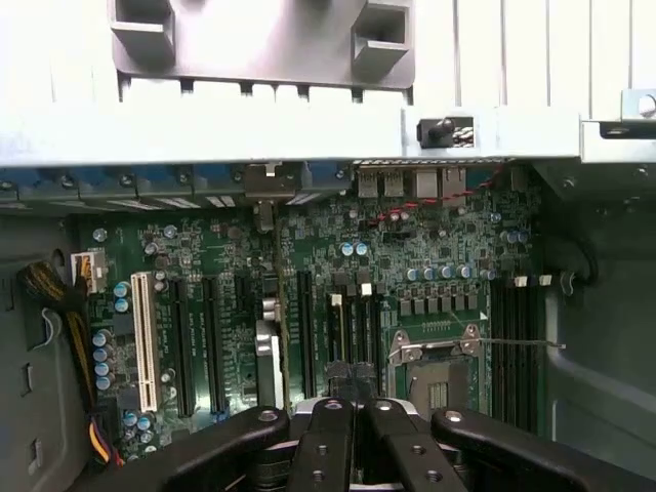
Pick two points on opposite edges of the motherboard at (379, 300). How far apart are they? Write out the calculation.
True size ~ 30.4 cm
Endpoints: (94, 338), (542, 279)
Apparent size = sqrt((542 - 94)**2 + (338 - 279)**2) = 452 px
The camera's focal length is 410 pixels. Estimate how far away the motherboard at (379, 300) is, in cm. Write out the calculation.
Depth = focal length * true size / apparent size = 410 * 30.4 / 452 = 27.6 cm
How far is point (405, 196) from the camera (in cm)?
27.8
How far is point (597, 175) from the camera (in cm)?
21.1
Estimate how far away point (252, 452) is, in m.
0.09
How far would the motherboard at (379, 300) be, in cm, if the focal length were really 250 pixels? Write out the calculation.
Depth = focal length * true size / apparent size = 250 * 30.4 / 452 = 16.8 cm
